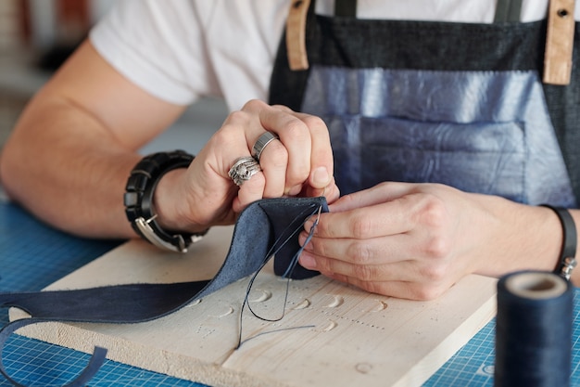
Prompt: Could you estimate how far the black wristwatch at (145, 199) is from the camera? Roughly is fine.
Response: Roughly 93 centimeters from the viewpoint.

